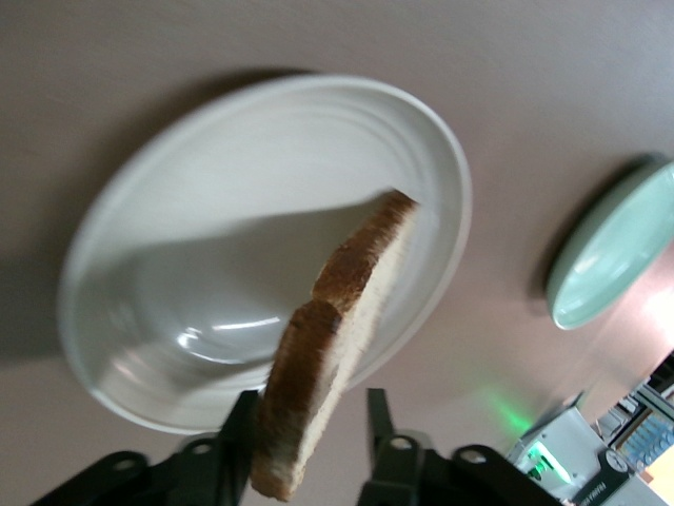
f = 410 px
(1) Is the slice within 30 millimeters of the gripper fingertips along a straight line?
1. Yes
2. No
Solution: 2
(2) Would the gripper be described as being to the right of the blue plate at (x=626, y=229)?
1. No
2. Yes
Solution: 1
(3) On the screen, which way vertically is the slice from the blue plate at (x=626, y=229)? Up or down?
1. down
2. up
Solution: 1
(4) What depth direction, closer to the camera or farther from it, takes the blue plate at (x=626, y=229) to the slice?
1. closer
2. farther
Solution: 1
